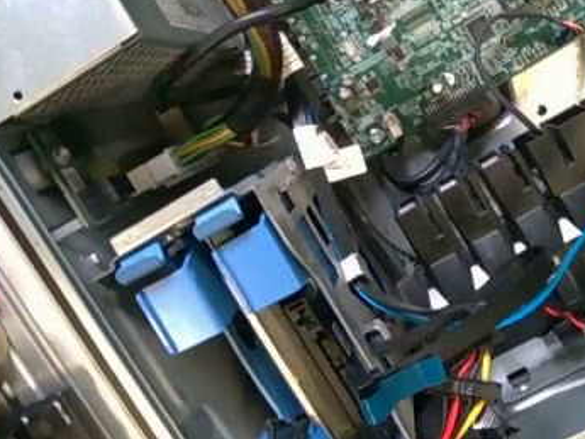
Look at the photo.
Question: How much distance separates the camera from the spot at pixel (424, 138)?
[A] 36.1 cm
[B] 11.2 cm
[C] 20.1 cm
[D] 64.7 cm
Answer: A

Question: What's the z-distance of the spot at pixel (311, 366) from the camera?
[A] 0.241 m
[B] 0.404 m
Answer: A

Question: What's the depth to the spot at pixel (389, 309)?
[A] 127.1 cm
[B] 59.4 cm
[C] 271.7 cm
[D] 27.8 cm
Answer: D

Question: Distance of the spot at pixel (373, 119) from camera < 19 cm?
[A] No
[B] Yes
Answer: A

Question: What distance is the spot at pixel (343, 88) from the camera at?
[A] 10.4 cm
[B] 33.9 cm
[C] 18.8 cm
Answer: B

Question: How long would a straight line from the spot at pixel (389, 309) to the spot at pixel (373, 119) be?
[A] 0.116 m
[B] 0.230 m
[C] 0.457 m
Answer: A

